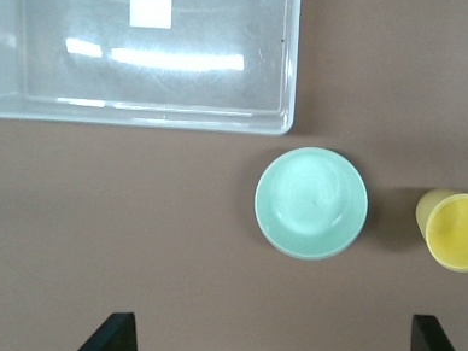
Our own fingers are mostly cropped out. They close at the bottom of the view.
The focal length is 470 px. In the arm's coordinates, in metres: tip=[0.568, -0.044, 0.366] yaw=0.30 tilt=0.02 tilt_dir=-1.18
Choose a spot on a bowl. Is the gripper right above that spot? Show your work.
Bowl: pixel (311, 203)
Going straight down, the gripper lands at: (293, 184)
Gap right in the picture ~ 0.020 m
Gap up in the picture ~ -0.022 m
Picture right, in the arm's axes = (cos(yaw), sin(yaw)) = (cos(0.30), sin(0.30)) = (0.955, 0.296)
Picture up, in the arm's axes = (-sin(yaw), cos(yaw)) = (-0.296, 0.955)
Move = gap right * picture right + gap up * picture up = 0.020 * (0.955, 0.296) + (-0.022) * (-0.296, 0.955) = (0.026, -0.015) m
New position = tip + move = (0.568, -0.044) + (0.026, -0.015) = (0.594, -0.059) m
Distance to move = sqrt(0.026**2 + (-0.015)**2) = 0.030 m
Lined up (within 0.02 m)? 0.030 >= 0.02, so no
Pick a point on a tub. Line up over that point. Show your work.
Tub: pixel (203, 4)
Going straight down, the gripper lands at: (293, 184)
Gap right in the picture ~ -0.094 m
Gap up in the picture ~ 0.202 m
Picture right, in the arm's axes = (cos(yaw), sin(yaw)) = (cos(0.30), sin(0.30)) = (0.955, 0.296)
Picture up, in the arm's axes = (-sin(yaw), cos(yaw)) = (-0.296, 0.955)
Move = gap right * picture right + gap up * picture up = -0.094 * (0.955, 0.296) + 0.202 * (-0.296, 0.955) = (-0.150, 0.165) m
New position = tip + move = (0.568, -0.044) + (-0.150, 0.165) = (0.418, 0.121) m
Distance to move = sqrt((-0.150)**2 + 0.165**2) = 0.223 m
Lined up already (within 0.02 m)? 0.223 >= 0.02, so no
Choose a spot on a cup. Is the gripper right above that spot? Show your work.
Cup: pixel (463, 230)
Going straight down, the gripper lands at: (293, 184)
Gap right in the picture ~ 0.187 m
Gap up in the picture ~ -0.051 m
Picture right, in the arm's axes = (cos(yaw), sin(yaw)) = (cos(0.30), sin(0.30)) = (0.955, 0.296)
Picture up, in the arm's axes = (-sin(yaw), cos(yaw)) = (-0.296, 0.955)
Move = gap right * picture right + gap up * picture up = 0.187 * (0.955, 0.296) + (-0.051) * (-0.296, 0.955) = (0.194, 0.007) m
New position = tip + move = (0.568, -0.044) + (0.194, 0.007) = (0.762, -0.037) m
Distance to move = sqrt(0.194**2 + 0.007**2) = 0.194 m
Lined up (within 0.02 m)? 0.194 >= 0.02, so no
